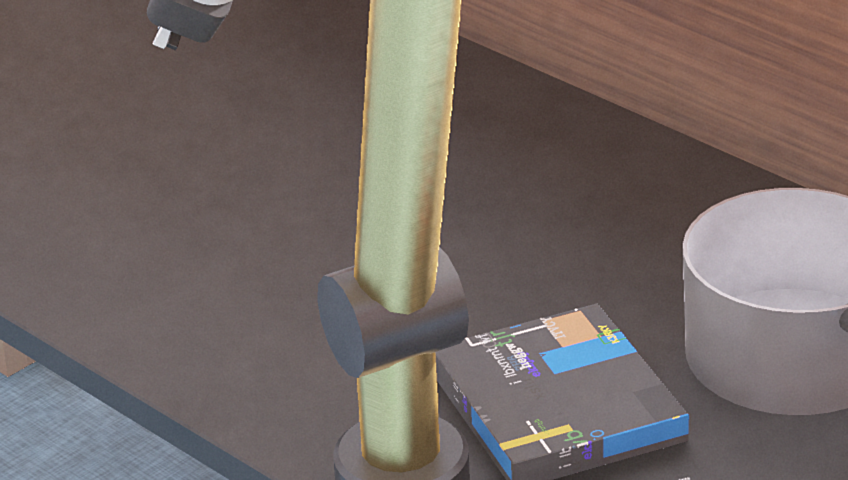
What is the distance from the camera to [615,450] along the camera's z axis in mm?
2062

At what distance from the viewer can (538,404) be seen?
2.089 m

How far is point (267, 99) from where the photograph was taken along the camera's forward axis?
8.304 ft

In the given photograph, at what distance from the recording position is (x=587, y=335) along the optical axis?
2.160m

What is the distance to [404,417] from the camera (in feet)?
6.517

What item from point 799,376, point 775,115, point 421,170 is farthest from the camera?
point 775,115

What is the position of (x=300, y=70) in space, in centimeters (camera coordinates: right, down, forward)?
(-11.3, -15.4, 257.2)

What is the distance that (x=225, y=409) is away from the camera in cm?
214.3

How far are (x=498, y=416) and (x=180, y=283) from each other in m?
0.342

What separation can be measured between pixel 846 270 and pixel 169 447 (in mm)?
1189

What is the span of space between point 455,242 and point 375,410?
1.181 feet

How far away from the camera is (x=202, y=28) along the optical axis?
2162 millimetres

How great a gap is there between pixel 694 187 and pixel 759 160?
187mm

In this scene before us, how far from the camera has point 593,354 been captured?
213.9cm

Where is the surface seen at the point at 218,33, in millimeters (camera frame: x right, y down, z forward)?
(-192, -193, 2637)

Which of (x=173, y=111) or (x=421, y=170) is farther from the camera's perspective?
(x=173, y=111)

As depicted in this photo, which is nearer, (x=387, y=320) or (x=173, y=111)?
(x=387, y=320)

